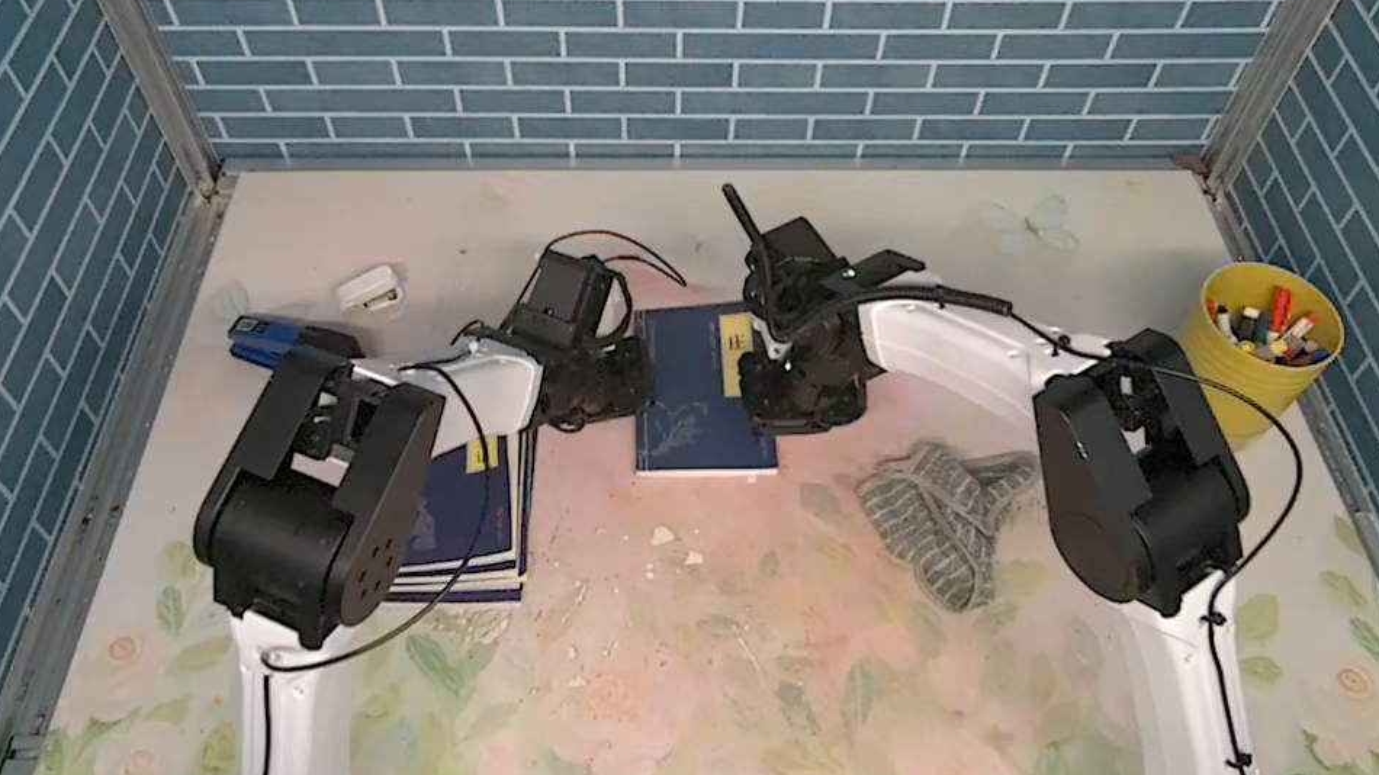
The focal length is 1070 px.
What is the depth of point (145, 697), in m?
0.855
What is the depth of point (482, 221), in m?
1.187
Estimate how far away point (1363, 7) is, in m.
1.031
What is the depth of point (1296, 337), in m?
0.941
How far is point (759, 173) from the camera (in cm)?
125.5
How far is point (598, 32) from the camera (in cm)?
113.5
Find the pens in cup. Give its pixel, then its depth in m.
(1272, 334), 0.960 m
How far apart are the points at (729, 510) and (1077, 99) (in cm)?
62.7
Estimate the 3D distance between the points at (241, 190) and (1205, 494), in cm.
102.6
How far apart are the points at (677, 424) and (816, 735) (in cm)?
29.6
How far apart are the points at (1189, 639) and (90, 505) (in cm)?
94.1
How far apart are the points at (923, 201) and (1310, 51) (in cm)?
42.1
